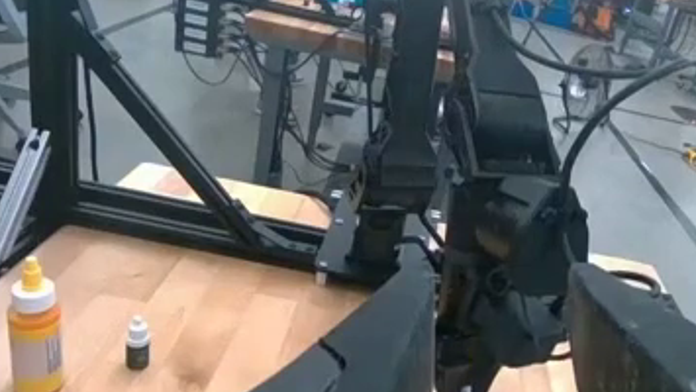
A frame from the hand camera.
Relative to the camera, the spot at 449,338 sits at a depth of 502 millimeters.
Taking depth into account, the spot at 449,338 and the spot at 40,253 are 450 millimeters apart.
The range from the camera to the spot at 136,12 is 4680 millimeters.
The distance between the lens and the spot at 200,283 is 698 millimeters.
